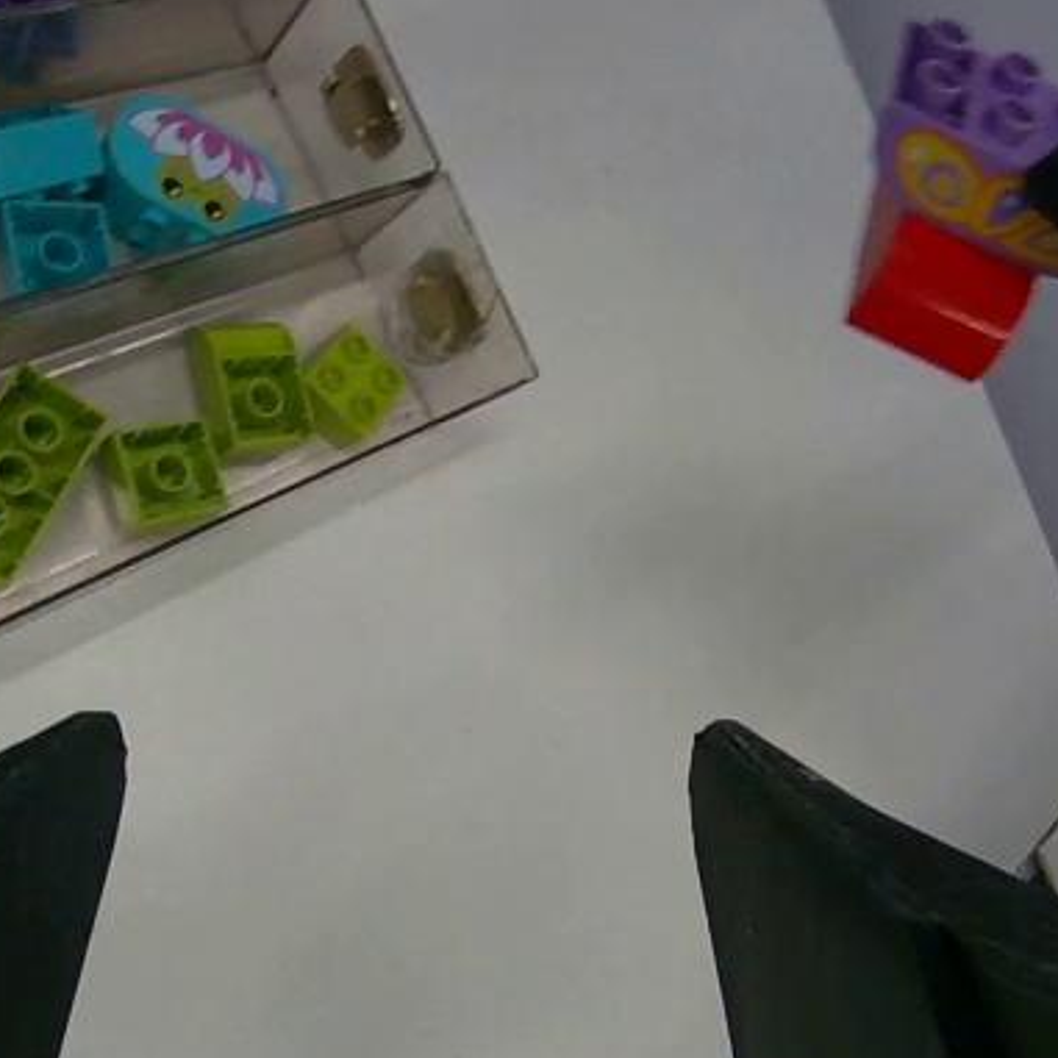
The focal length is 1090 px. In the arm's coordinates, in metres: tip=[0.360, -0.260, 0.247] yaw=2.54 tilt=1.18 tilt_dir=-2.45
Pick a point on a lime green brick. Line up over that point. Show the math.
Lime green brick: at (26, 454)
Going straight down, the gripper lands at: (21, 799)
Error right in the image ≈ -0.012 m
Error up in the image ≈ 0.103 m
Image right, in the arm's axes = (cos(yaw), sin(yaw)) = (cos(2.54), sin(2.54)) = (-0.824, 0.566)
Image up, in the arm's axes = (-sin(yaw), cos(yaw)) = (-0.566, -0.824)
Move = error right · image right + error up · image up = -0.012 · (-0.824, 0.566) + 0.103 · (-0.566, -0.824) = (-0.048, -0.092) m
New position = tip + move = (0.360, -0.260) + (-0.048, -0.092) = (0.312, -0.352) m
Length of the move = √((-0.048)² + (-0.092)²) = 0.104 m
Lined up before moving (within 0.02 m)? 0.104 ≥ 0.02, so no
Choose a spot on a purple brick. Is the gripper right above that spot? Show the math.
Purple brick: at (970, 115)
Going straight down, the gripper lands at: (21, 799)
Error right in the image ≈ 0.106 m
Error up in the image ≈ 0.123 m
Image right, in the arm's axes = (cos(yaw), sin(yaw)) = (cos(2.54), sin(2.54)) = (-0.824, 0.566)
Image up, in the arm's axes = (-sin(yaw), cos(yaw)) = (-0.566, -0.824)
Move = error right · image right + error up · image up = 0.106 · (-0.824, 0.566) + 0.123 · (-0.566, -0.824) = (-0.157, -0.041) m
New position = tip + move = (0.360, -0.260) + (-0.157, -0.041) = (0.203, -0.301) m
Length of the move = √((-0.157)² + (-0.041)²) = 0.162 m
Lined up (within 0.02 m)? 0.162 ≥ 0.02, so no
